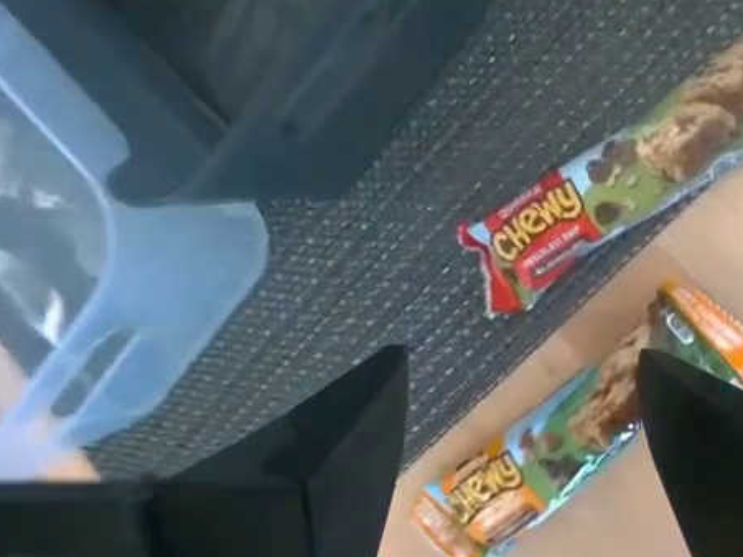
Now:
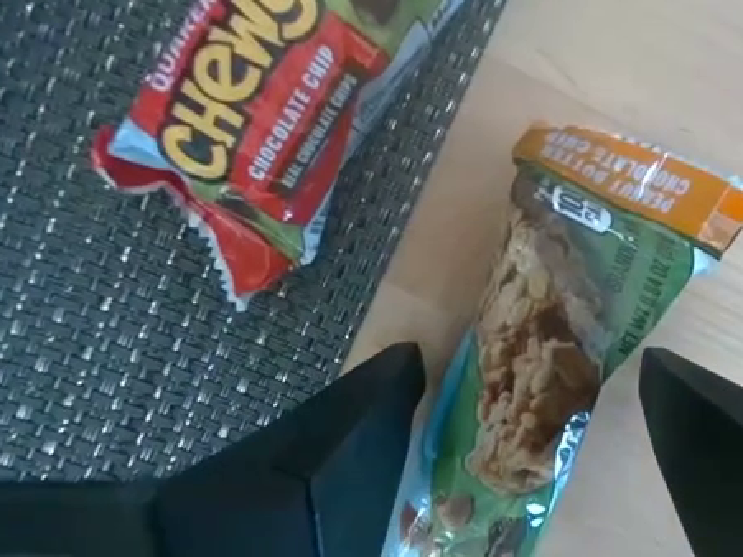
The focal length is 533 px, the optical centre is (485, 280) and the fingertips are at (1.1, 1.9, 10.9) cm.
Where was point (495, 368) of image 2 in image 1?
[603, 383]
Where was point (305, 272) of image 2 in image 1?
[524, 312]
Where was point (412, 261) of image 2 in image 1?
[574, 327]
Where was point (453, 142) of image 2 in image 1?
[620, 276]
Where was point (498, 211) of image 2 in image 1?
[636, 313]
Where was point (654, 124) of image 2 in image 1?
[733, 306]
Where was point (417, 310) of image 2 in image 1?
[566, 351]
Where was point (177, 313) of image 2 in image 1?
[454, 306]
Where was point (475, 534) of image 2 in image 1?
[555, 458]
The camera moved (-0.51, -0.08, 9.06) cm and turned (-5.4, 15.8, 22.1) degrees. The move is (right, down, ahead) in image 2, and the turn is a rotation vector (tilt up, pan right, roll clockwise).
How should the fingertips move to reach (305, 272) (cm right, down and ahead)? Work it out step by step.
Same point in image 1: (524, 312)
Lens distortion: small
With the camera's turn undone = (524, 312) rotated by (5.4, -15.8, -22.1) degrees = (379, 274)
Parallax in x = 379 - 305 = 74 px
Pixels from centre = 379 - 485 = -106 px
Depth = (focal length × move right - pixels from centre × move ahead) / parallax = (533 × (-0.51) - (-106) × 9.06) / 74 = (-271.83 - (-960.36)) / 74 = 688.53 / 74 = 9.3 cm
Right of the camera = (x - centre x) × depth / focal length = (305 - 485) × 9.3 / 533 = -3.1 cm
Down from the camera = (y - centre y) × depth / focal length = (272 - 280) × 9.3 / 533 = -0.1 cm
Offset = (right, down, depth) - fingertips = (-3.1, -0.1, 9.3) - (1.1, 1.9, 10.9) = (-4.2, -2.0, -1.6) cm
If I closed now, would that point be between the fingertips? no
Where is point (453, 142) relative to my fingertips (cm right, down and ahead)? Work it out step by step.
Same point in image 1: (620, 276)
Lens distortion: small
With the camera's turn undone = (620, 276) rotated by (5.4, -15.8, -22.1) degrees = (453, 206)
Parallax in y = 206 - 142 = 64 px
Pixels from centre = 206 - 280 = -74 px
Depth = (focal length × move down - pixels from centre × move ahead) / parallax = (533 × (-0.08) - (-74) × 9.06) / 64 = (-42.64 - (-670.44)) / 64 = 627.8 / 64 = 9.8 cm
Right of the camera = (x - centre x) × depth / focal length = (453 - 485) × 9.8 / 533 = -0.6 cm
Down from the camera = (y - centre y) × depth / focal length = (142 - 280) × 9.8 / 533 = -2.5 cm
Offset = (right, down, depth) - fingertips = (-0.6, -2.5, 9.8) - (1.1, 1.9, 10.9) = (-1.7, -4.4, -1.1) cm
If I closed now, would that point be between the fingertips? no
